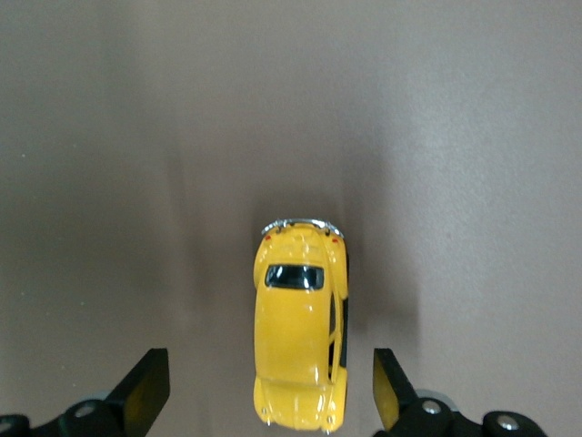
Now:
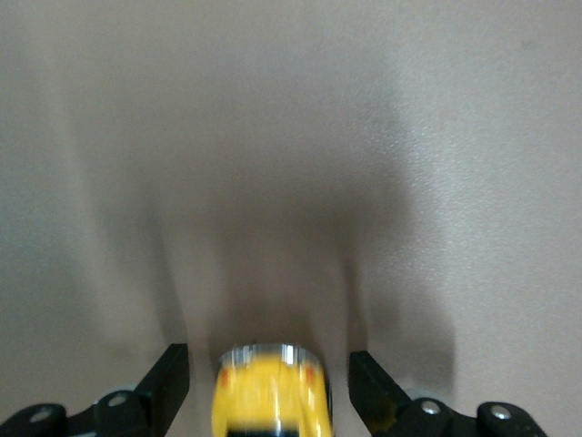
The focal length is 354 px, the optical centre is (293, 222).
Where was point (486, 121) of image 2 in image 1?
out of view
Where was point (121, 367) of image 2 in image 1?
[192, 95]
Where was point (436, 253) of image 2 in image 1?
out of view
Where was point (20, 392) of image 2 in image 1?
[107, 121]
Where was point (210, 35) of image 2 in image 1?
out of view
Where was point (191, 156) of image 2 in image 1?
out of view
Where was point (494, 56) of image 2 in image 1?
out of view
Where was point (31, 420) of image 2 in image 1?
on the gripper
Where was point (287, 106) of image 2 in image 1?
out of view
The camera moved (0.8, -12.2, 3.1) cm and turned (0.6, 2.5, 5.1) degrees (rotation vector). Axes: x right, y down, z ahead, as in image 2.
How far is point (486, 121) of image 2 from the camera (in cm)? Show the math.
Match in image 1: out of view, so can't triangulate
Depth ≈ 12.0 cm
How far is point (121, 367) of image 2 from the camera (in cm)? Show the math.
Match in image 1: (192, 95)
Lens distortion: small
Corrected for the turn = (192, 95) rotated by (-0.6, -2.5, -5.1) degrees = (165, 108)
Parallax in y = 108 - 367 = -259 px
Pixels from centre = 108 - 222 = -114 px
Depth = (focal length × move down - pixels from centre × move ahead) / parallax = (354 × (-12.2) - (-114) × 3.1) / (-259) = (-4318.8 - (-353.4)) / (-259) = -3965.4 / (-259) = 15.3 cm
